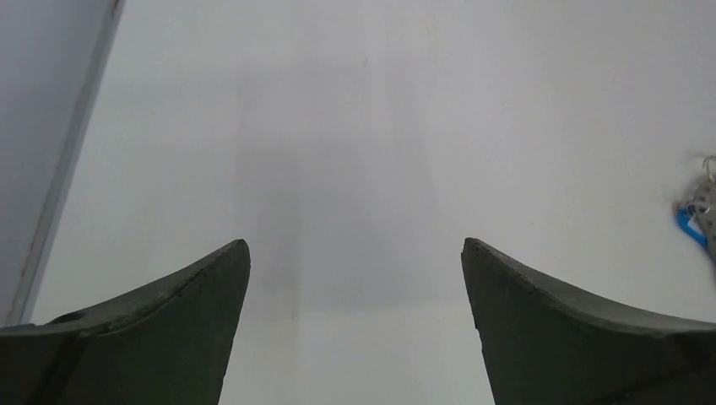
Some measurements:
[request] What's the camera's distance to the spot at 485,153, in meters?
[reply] 0.278 meters
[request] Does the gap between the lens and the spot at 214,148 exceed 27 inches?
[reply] no
